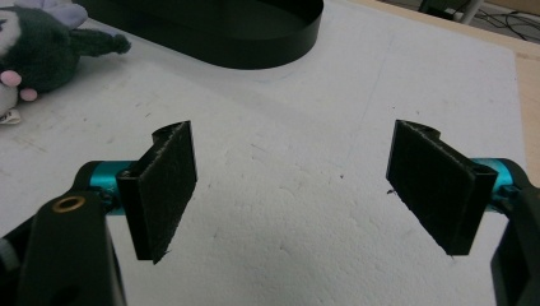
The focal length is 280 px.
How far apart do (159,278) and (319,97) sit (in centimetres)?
17.3

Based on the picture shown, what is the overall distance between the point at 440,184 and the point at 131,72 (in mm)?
244

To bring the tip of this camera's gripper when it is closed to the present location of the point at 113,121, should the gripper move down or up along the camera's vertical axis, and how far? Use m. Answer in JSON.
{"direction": "up", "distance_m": 0.029}

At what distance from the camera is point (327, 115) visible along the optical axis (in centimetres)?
22.0

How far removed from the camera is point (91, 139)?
192mm

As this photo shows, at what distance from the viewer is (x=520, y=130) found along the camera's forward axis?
222 millimetres

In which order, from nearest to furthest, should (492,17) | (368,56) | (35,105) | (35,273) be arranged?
1. (35,273)
2. (35,105)
3. (368,56)
4. (492,17)

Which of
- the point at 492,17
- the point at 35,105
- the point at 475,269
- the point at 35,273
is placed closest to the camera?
the point at 35,273

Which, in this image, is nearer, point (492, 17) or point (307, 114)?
point (307, 114)

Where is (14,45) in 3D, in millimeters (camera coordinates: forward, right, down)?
(182, -168, -71)

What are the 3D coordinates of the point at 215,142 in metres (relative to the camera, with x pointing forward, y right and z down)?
(0.196, -0.038, -0.007)

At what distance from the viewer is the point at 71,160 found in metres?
0.181

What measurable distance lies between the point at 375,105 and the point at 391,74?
0.050 metres

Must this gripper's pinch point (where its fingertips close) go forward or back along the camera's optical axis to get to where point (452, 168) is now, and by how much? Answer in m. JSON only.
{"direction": "back", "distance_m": 0.034}

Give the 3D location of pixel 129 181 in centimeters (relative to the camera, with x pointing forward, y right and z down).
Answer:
(7.0, -3.5, 0.7)

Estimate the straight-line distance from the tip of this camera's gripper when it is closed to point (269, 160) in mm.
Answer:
78

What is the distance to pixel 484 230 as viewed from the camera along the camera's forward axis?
0.167 meters

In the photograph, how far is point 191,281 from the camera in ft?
0.461

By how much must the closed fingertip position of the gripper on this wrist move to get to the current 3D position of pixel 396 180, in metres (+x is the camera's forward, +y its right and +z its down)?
(-0.002, 0.042, 0.005)

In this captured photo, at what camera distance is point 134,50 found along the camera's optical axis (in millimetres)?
259

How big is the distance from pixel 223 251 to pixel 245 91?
0.437 ft

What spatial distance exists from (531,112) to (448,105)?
2.80 inches

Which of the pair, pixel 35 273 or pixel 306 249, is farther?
pixel 306 249

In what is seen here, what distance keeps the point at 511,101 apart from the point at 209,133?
0.866 feet

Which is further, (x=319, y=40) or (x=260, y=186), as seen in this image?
(x=319, y=40)

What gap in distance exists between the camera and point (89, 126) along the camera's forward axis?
0.198 metres

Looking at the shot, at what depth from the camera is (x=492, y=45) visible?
30.3cm
